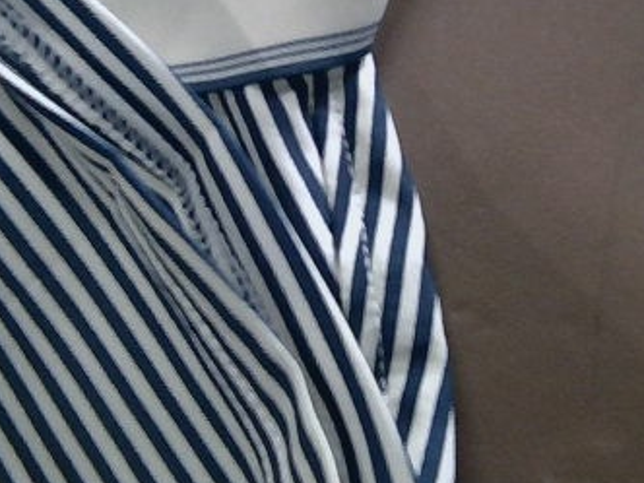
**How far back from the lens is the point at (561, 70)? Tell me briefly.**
The depth is 175 mm.

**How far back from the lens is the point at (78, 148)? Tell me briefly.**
The depth is 176 mm.

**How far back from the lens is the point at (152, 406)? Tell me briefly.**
The depth is 174 mm.

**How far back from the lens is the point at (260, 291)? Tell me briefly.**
The depth is 169 mm.

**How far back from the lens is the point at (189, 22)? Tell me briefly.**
The depth is 176 mm.

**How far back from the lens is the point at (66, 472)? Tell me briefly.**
The depth is 175 mm.

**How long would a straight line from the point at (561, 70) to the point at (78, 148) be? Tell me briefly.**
Approximately 96 mm.

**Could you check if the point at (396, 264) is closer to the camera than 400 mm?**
Yes.

